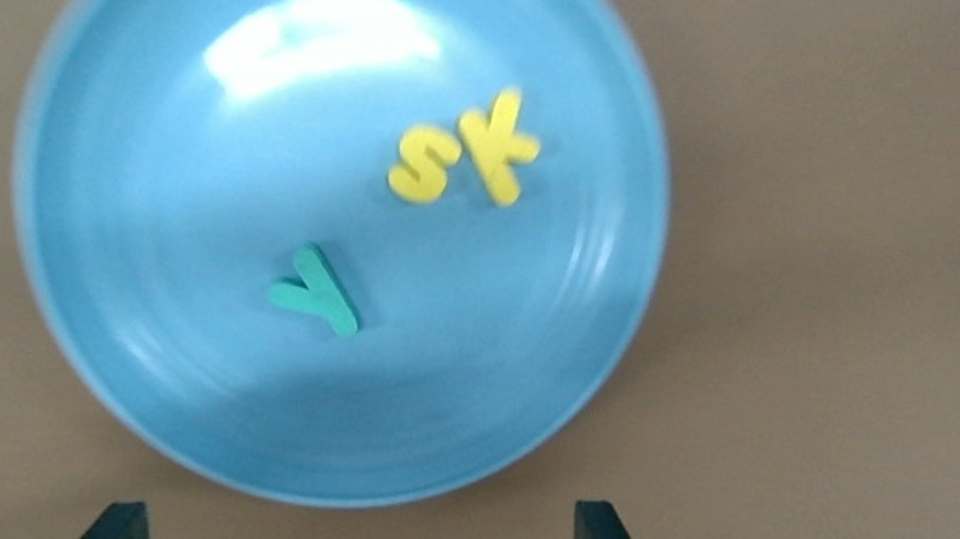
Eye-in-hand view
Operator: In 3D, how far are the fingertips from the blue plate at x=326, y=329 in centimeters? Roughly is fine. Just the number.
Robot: 9
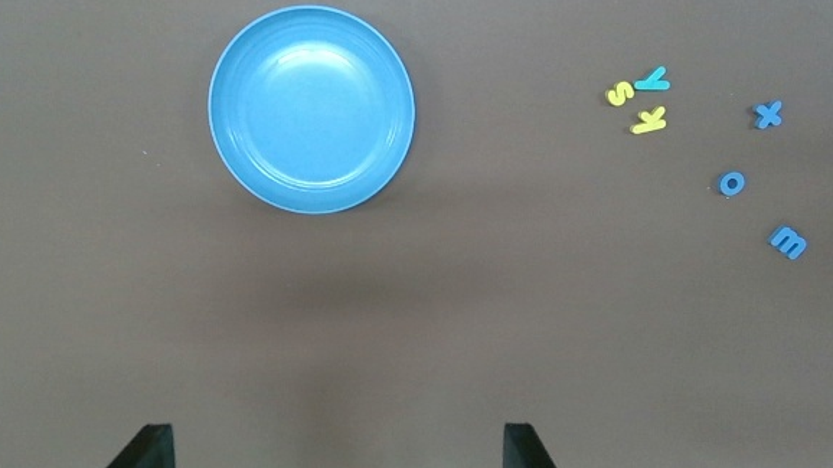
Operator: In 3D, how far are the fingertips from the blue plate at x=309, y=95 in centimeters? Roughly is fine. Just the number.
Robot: 43
